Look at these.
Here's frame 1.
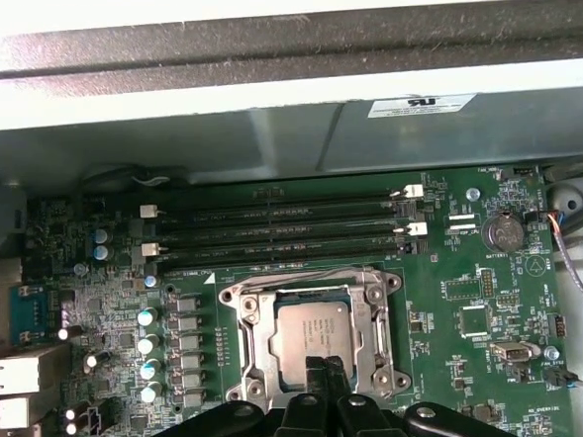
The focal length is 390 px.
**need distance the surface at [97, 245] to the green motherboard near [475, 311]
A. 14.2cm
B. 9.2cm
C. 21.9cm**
C

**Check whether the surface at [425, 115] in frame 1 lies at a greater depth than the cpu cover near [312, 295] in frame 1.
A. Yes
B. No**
B

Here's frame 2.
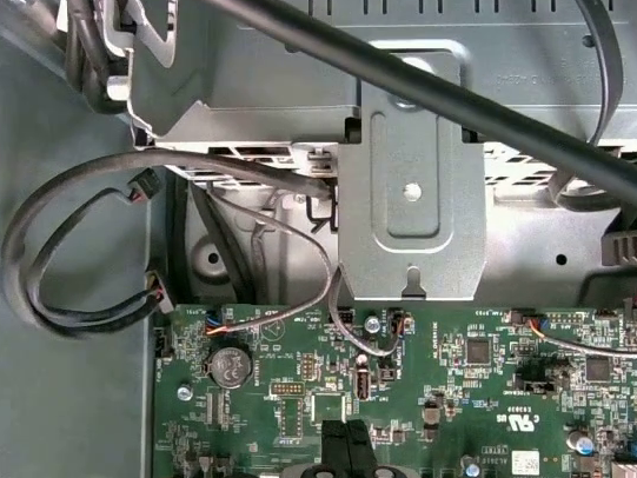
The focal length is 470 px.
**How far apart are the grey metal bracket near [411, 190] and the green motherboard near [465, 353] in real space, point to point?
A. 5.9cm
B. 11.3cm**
B

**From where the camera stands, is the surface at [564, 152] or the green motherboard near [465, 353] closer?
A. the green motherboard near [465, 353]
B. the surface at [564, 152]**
B

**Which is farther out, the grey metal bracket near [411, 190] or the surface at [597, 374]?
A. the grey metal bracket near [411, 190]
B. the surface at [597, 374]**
B

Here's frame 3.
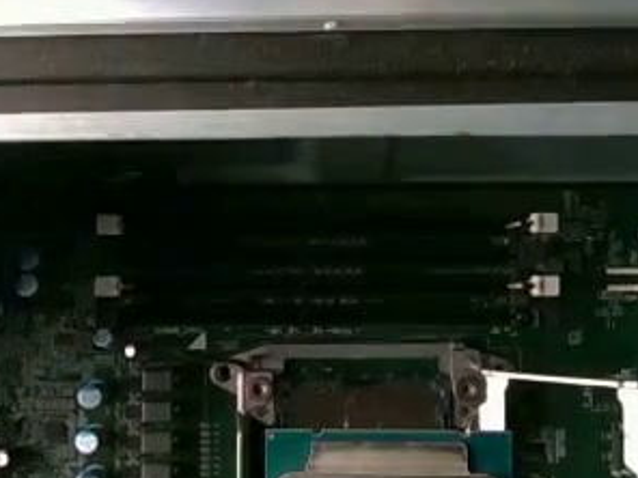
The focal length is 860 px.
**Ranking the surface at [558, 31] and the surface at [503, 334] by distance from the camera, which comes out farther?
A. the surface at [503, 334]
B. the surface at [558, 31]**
A

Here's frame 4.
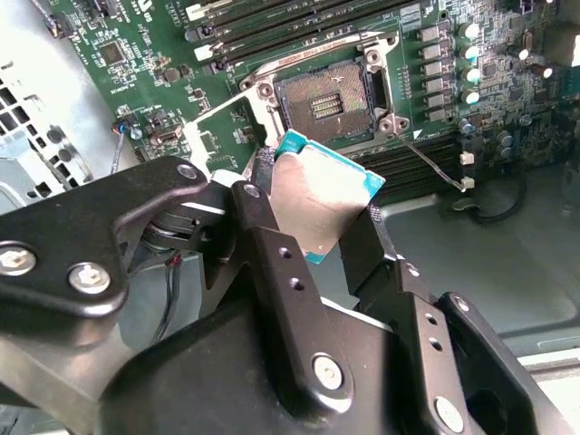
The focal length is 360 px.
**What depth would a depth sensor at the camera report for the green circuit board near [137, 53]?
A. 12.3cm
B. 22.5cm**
B

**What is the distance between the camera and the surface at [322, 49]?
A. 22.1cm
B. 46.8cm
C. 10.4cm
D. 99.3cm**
A

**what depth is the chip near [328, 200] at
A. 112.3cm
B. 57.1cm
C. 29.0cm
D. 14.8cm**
D

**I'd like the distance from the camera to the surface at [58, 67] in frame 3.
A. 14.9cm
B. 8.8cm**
A

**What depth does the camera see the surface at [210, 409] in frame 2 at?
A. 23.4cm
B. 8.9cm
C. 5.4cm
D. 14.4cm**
A

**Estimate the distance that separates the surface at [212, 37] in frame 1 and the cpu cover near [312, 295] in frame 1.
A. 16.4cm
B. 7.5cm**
A

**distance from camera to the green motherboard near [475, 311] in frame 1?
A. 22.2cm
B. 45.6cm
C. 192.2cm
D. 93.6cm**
A

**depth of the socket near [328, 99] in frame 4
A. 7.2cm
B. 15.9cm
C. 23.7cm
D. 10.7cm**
C

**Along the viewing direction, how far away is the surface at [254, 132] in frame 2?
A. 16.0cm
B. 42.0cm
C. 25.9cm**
A

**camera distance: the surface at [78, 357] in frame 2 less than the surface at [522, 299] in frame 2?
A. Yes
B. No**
A

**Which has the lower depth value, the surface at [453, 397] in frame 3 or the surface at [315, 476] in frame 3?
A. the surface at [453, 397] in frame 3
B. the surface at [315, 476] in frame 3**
B

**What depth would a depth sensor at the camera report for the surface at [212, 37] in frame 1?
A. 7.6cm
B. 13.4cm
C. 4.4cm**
A

